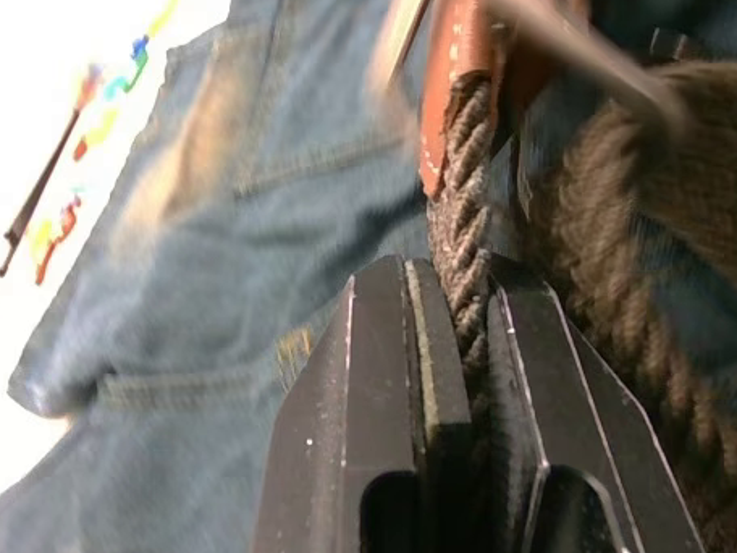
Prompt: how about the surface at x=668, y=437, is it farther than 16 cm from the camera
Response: nope

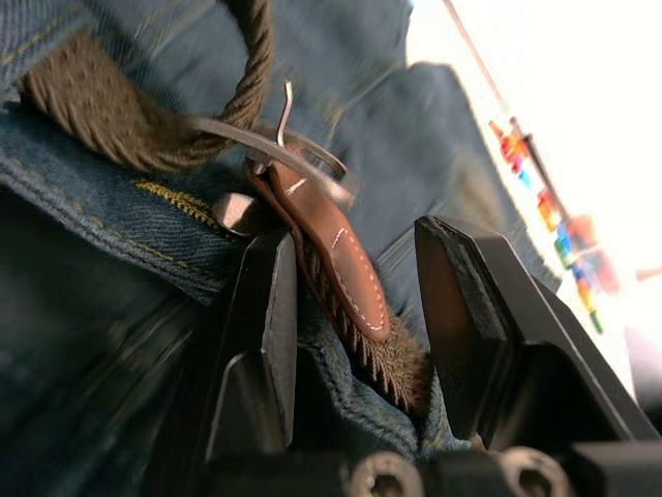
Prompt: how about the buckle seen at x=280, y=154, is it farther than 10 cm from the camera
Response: nope

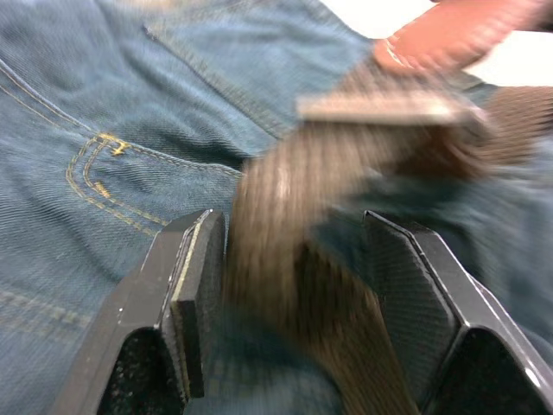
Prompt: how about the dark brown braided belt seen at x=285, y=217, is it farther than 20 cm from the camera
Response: nope

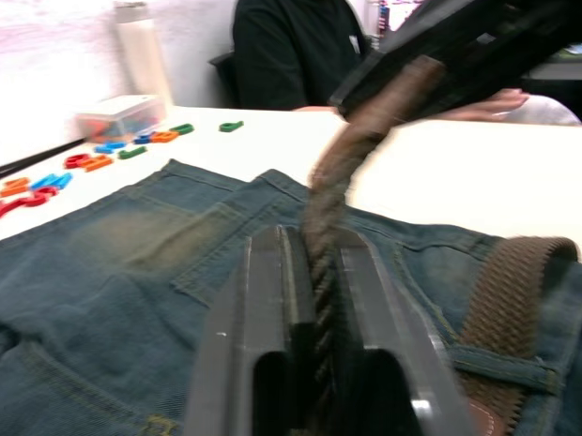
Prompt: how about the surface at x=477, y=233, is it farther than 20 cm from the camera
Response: yep

